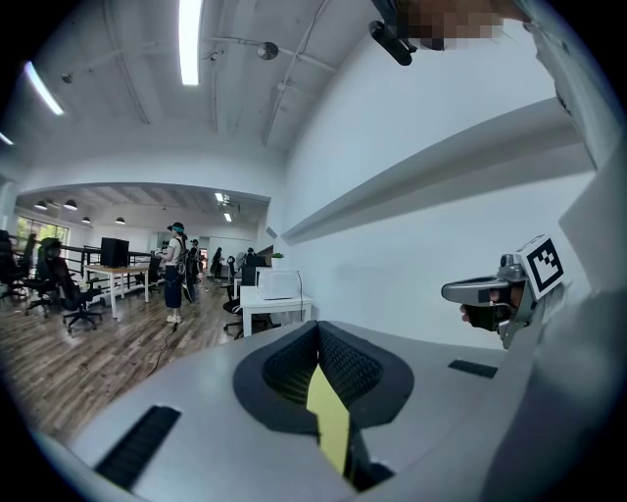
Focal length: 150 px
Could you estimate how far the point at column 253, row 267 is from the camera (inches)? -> 88.3in.
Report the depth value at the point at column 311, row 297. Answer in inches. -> 56.4in.
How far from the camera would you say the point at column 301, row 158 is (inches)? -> 63.1in.
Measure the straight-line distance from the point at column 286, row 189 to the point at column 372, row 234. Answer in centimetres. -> 171.8cm.
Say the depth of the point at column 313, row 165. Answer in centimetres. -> 126.9cm.
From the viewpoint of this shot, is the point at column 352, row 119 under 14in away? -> No.
